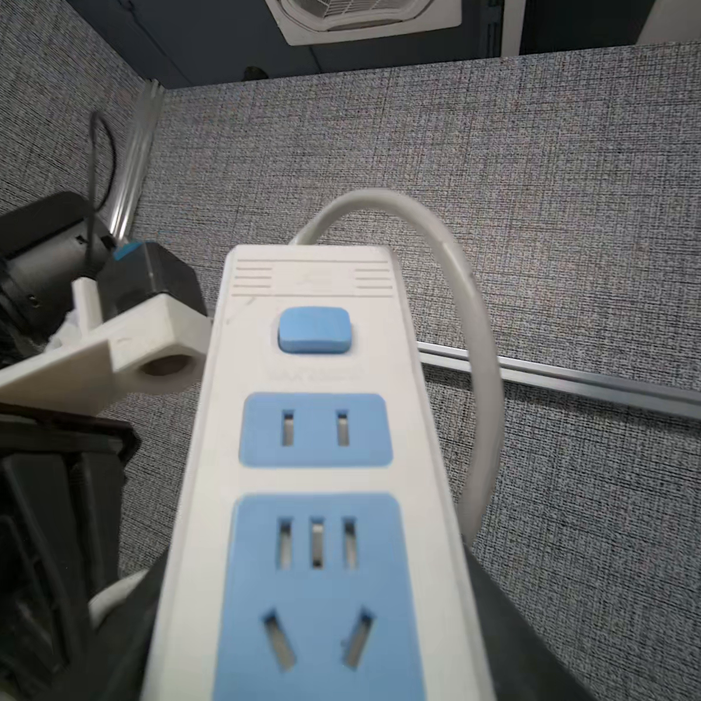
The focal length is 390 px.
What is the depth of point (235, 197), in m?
0.809
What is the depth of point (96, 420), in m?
0.175
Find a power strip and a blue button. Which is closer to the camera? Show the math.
Power strip: at (318, 592), depth: about 7.3 cm
Blue button: at (314, 329), depth: about 10.4 cm
Comparison: 7.3 < 10.4
Closer to the camera: power strip
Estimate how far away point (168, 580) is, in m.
0.074
